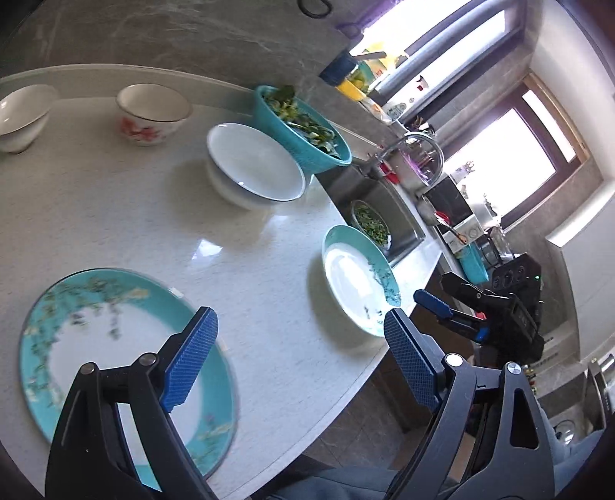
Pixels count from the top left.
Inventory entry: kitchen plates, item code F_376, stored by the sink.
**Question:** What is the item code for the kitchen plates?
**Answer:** The item code for the kitchen plates is F_376.

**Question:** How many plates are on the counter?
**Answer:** Two plates

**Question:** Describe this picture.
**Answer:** A kitchen counter holds plates, bowls and a basin of leafy greens beside a sink, with gripper fingers in the foreground.

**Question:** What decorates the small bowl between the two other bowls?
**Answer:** Red floral pattern

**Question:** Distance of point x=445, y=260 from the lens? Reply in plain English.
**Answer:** The camera depth at point x=445, y=260 is 106.0 centimeters.

